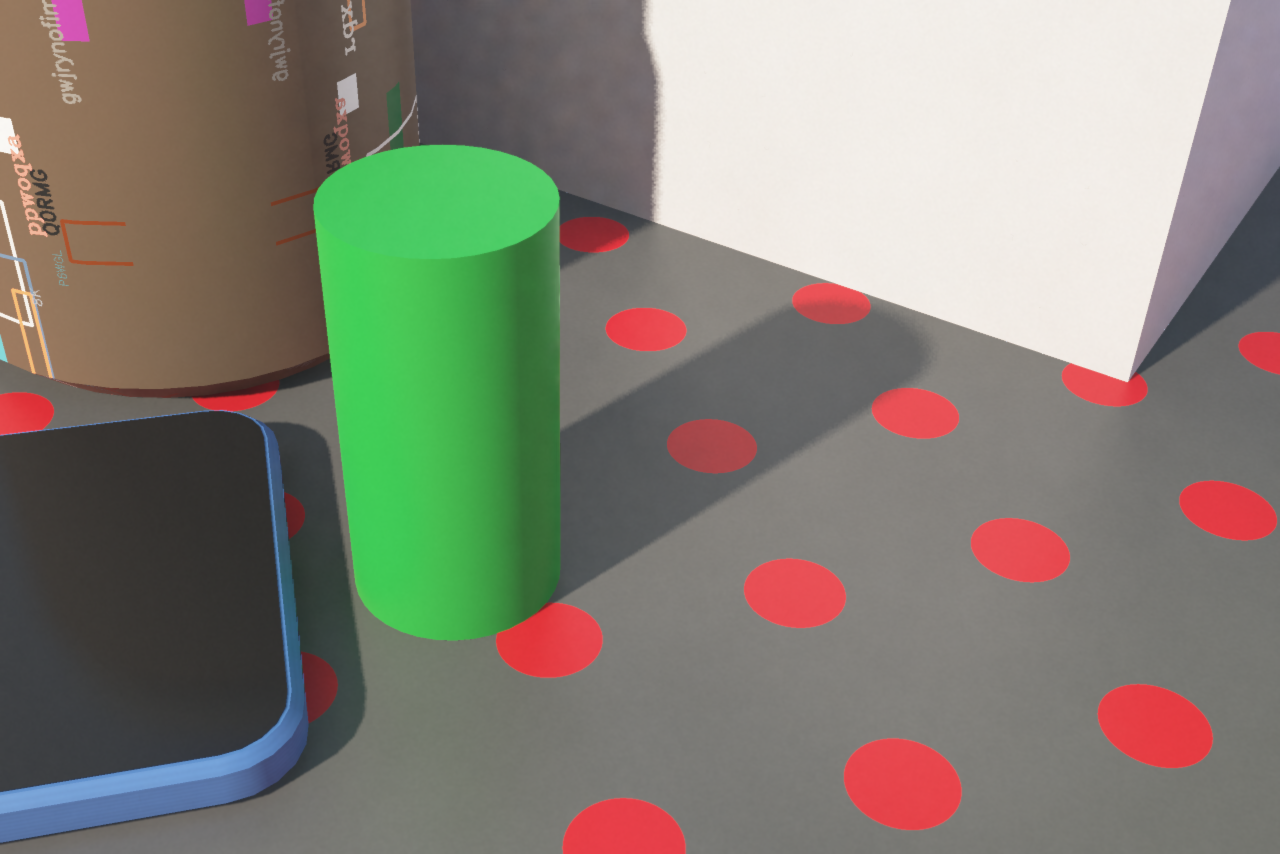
In camera coordinates, the cylinder @ (446, 383) has a depth of 186 mm.
In camera coordinates, the point at (568, 291) has a depth of 289 mm.
In camera coordinates, the point at (467, 301) has a depth of 179 mm.
In camera coordinates, the point at (50, 349) has a depth of 246 mm.
In camera coordinates, the point at (45, 89) has a depth of 217 mm.
